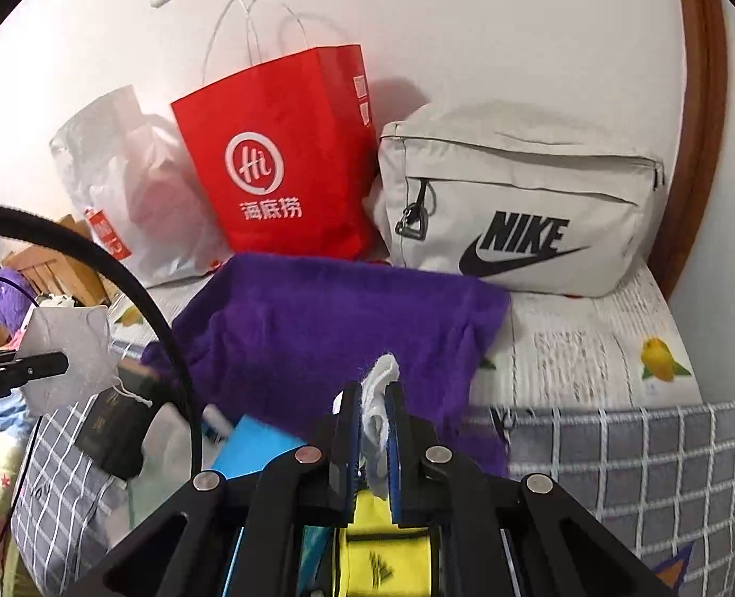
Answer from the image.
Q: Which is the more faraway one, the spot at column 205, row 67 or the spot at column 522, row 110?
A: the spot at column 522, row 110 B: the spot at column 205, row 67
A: B
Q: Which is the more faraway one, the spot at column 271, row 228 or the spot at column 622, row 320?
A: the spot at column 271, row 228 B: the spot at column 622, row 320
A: A
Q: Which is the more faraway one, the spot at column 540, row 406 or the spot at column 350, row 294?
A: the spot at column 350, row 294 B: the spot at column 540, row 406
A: A
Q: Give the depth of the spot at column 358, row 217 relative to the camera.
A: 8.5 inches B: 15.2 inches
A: B
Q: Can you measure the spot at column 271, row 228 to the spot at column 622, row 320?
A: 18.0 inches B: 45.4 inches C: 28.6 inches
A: A
